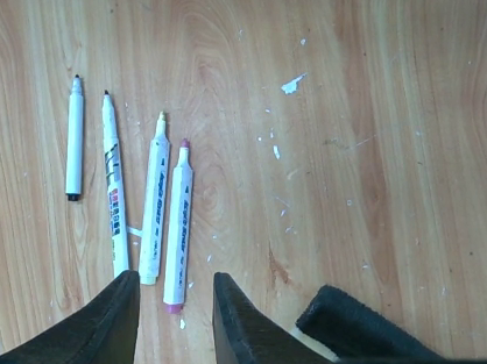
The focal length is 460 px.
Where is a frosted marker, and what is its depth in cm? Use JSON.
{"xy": [153, 227], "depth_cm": 29.1}
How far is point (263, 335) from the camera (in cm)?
9.2
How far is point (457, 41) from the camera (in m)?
0.263
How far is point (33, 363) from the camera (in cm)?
7.5
